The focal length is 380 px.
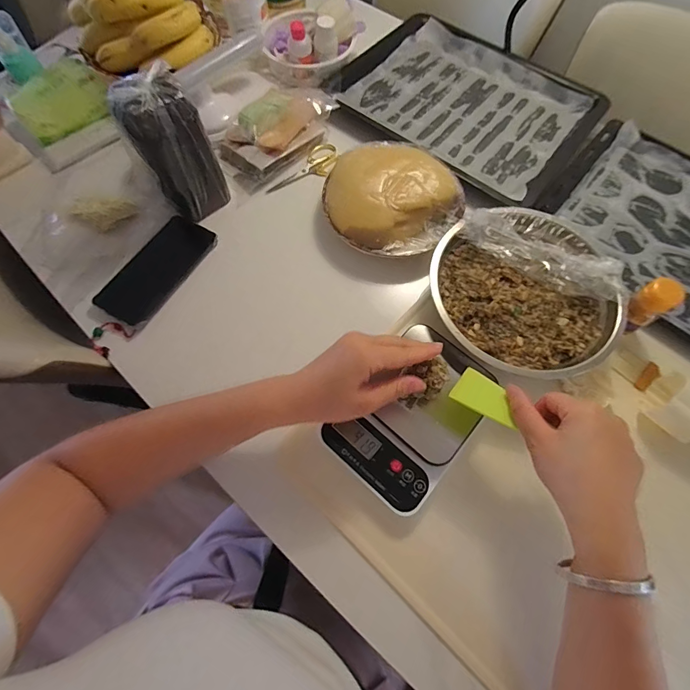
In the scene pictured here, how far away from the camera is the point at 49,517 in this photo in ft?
0.98

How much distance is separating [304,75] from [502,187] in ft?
1.21

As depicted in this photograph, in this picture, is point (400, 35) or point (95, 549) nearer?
point (400, 35)

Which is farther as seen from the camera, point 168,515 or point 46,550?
point 168,515

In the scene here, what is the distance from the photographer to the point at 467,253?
0.45 metres

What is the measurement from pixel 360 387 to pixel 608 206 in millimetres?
494

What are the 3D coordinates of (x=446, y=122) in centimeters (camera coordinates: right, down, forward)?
(16.9, -36.9, 59.8)

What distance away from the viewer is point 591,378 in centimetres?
42.9

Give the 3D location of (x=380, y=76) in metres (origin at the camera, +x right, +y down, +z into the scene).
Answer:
(0.063, -0.470, 0.632)

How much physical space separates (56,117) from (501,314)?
0.69 m

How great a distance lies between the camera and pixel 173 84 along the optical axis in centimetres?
38.7

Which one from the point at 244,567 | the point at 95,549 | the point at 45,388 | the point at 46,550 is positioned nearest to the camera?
the point at 46,550

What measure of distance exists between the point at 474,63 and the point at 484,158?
22.0 cm

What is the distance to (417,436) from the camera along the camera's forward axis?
399 mm

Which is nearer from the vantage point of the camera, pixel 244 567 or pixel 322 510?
pixel 322 510

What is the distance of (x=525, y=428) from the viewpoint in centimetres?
32.1

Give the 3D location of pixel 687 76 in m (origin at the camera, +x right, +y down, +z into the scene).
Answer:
(0.592, -0.464, 0.606)

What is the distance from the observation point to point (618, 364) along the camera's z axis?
0.45m

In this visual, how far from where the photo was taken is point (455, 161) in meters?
0.57

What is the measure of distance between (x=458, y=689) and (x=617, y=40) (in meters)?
0.97

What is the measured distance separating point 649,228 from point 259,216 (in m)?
0.57

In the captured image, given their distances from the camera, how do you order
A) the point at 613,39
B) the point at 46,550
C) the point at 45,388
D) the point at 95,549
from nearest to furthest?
the point at 46,550
the point at 613,39
the point at 95,549
the point at 45,388

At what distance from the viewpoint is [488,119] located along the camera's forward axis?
23.65 inches
